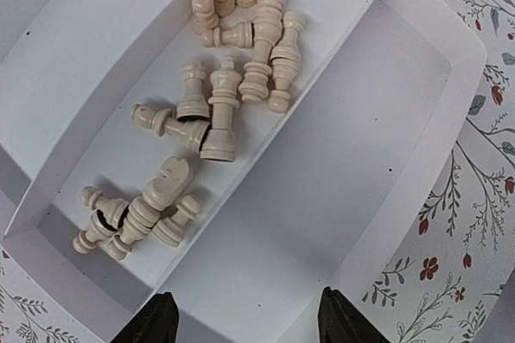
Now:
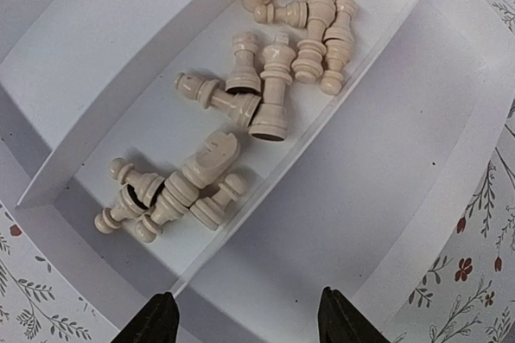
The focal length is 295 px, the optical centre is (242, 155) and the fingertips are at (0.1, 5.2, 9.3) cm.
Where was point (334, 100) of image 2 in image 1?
[283, 117]
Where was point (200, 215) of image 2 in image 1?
[161, 235]
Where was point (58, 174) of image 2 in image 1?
[38, 202]
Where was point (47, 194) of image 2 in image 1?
[31, 221]
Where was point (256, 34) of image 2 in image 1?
[203, 61]
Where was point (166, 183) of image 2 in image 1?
[129, 208]
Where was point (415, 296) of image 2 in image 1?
[378, 297]
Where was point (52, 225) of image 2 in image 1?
[37, 248]
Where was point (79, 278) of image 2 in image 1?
[66, 293]
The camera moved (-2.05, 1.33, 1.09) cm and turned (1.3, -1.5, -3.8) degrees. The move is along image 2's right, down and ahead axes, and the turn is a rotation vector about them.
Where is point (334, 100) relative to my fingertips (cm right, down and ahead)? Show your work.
In image 1: (283, 117)
Lens distortion: too large to triangulate
Estimated depth ~ 14.8 cm
Right of the camera ~ 4.8 cm
Down from the camera ~ -2.9 cm
Offset = (right, down, depth) - fingertips = (4.8, -2.9, 14.8) - (0.1, 5.2, 9.3) = (4.7, -8.1, 5.5) cm
Is that point where the fingertips would close? no
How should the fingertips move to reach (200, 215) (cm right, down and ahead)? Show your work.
In image 1: (161, 235)
Lens distortion: too large to triangulate
Estimated depth ~ 12.6 cm
Right of the camera = (x - centre x) * depth / focal length = (200 - 242) * 12.6 / 295 = -1.8 cm
Down from the camera = (y - centre y) * depth / focal length = (215 - 155) * 12.6 / 295 = 2.6 cm
Offset = (right, down, depth) - fingertips = (-1.8, 2.6, 12.6) - (0.1, 5.2, 9.3) = (-1.9, -2.6, 3.3) cm
Is that point where the fingertips would close? no
